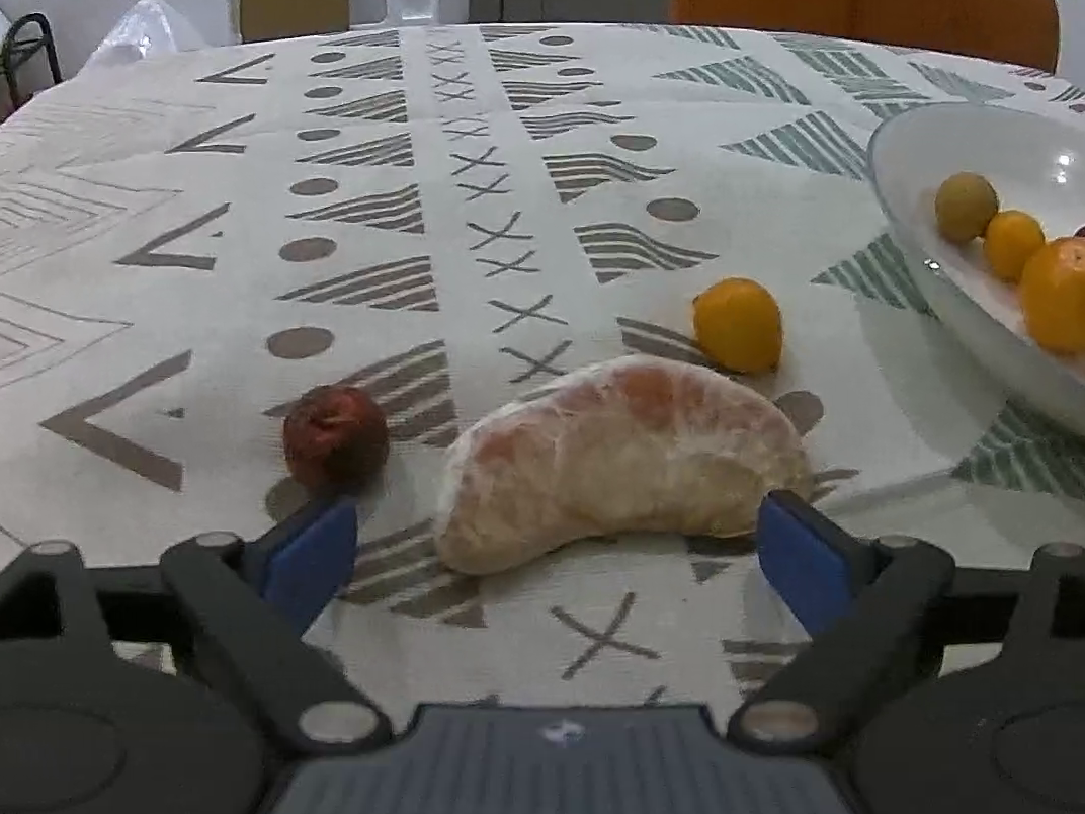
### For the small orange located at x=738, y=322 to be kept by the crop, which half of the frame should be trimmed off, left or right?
left

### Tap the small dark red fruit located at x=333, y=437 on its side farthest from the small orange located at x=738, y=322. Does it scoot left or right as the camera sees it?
right

